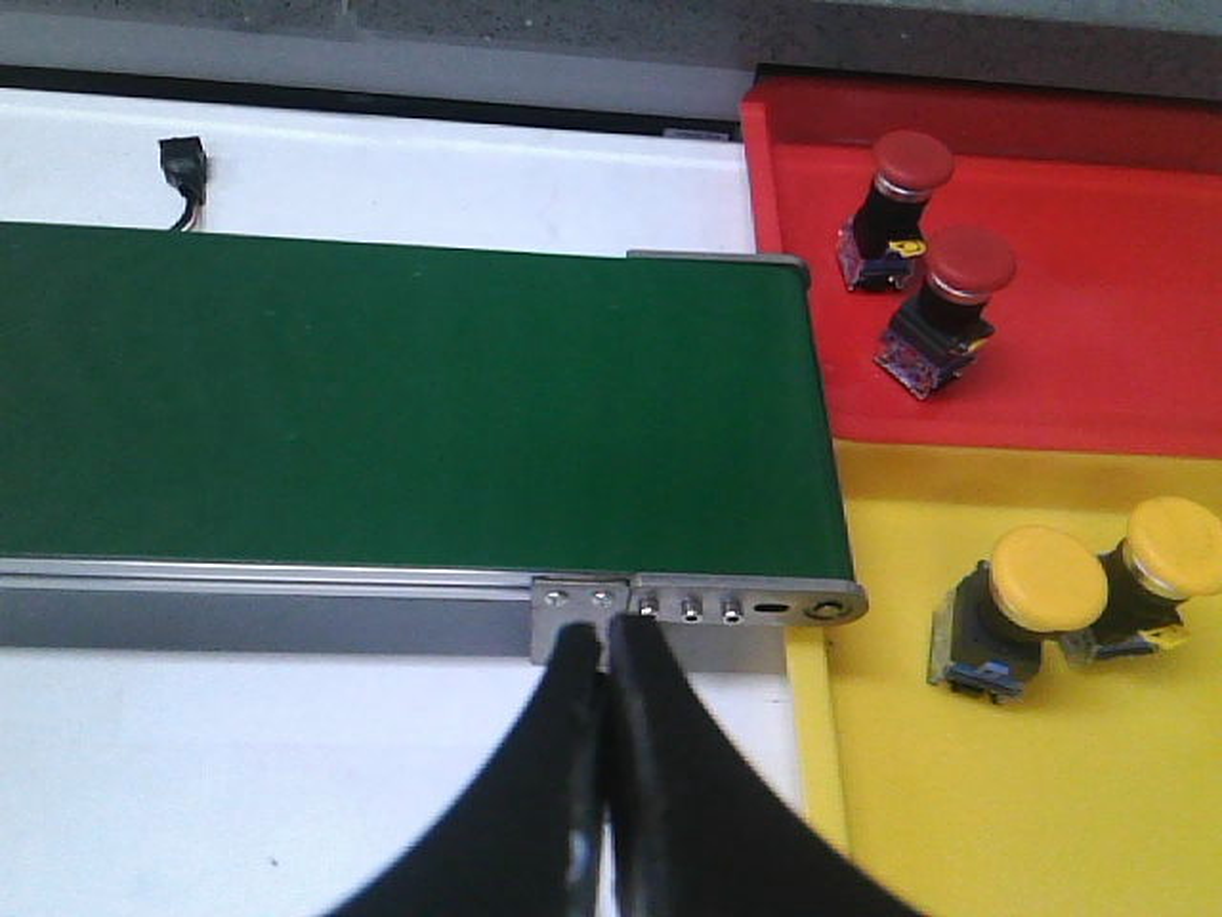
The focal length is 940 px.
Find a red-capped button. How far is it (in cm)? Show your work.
Pixel: (913, 161)
Endpoints: (873, 147), (952, 174)
Size in the image = √((952 − 873)² + (174 − 147)²) = 83 px
Real size ≈ 3.8 cm
Distance from the camera = focal length × real size / size in the image = 940 × 3.8 / 83 = 43.0 cm
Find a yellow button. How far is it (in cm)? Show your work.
Pixel: (1051, 583)
Endpoints: (991, 578), (1104, 578)
Size in the image = 1104 − 991 = 113 px
Real size ≈ 3.6 cm
Distance from the camera = focal length × real size / size in the image = 940 × 3.6 / 113 = 29.9 cm
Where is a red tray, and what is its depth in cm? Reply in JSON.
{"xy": [1100, 186], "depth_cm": 55.9}
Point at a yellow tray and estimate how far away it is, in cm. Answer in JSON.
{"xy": [1066, 801], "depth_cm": 34.4}
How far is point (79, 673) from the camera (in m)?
0.35
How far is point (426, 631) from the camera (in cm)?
34.6
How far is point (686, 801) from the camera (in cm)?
7.5
